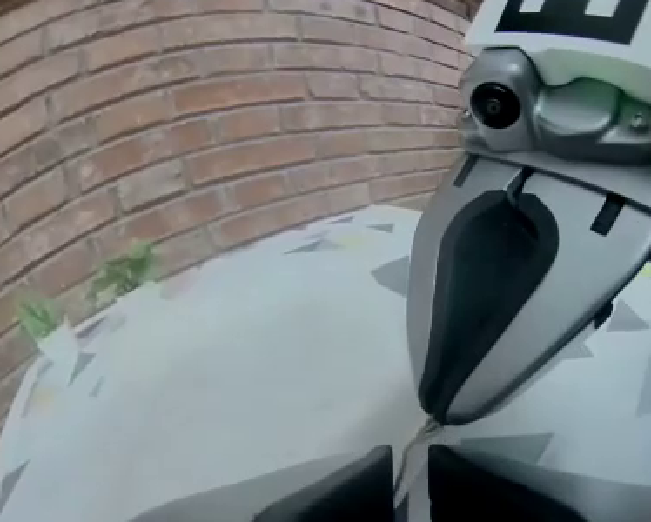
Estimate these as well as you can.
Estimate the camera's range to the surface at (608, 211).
The surface at (608, 211) lies at roughly 6.0 cm from the camera.
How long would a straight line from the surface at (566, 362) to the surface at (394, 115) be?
The vector from the surface at (566, 362) to the surface at (394, 115) has a length of 64.8 cm.
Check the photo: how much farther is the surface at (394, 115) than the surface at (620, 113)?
Measured from the camera, the surface at (394, 115) sits behind the surface at (620, 113) by 55.9 cm.
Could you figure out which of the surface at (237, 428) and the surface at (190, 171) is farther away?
Checking the surface at (237, 428) against the surface at (190, 171), the farther from the camera turns out to be the surface at (190, 171).
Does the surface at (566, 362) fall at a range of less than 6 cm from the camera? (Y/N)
N
